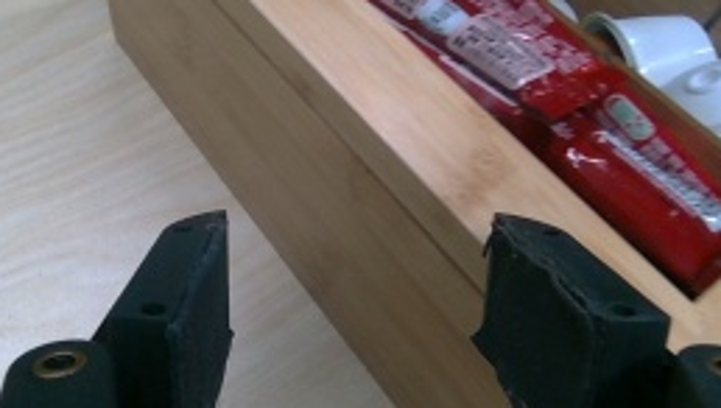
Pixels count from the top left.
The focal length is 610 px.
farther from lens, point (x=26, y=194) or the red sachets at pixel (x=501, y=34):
Point (x=26, y=194)
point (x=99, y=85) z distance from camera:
228 mm
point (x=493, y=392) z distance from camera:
118 mm
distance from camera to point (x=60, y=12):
247 mm
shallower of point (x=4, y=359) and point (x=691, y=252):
Point (x=691, y=252)
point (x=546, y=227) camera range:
93 mm
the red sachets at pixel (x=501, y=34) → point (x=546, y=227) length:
76 mm
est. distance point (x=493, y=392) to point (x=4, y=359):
137 mm
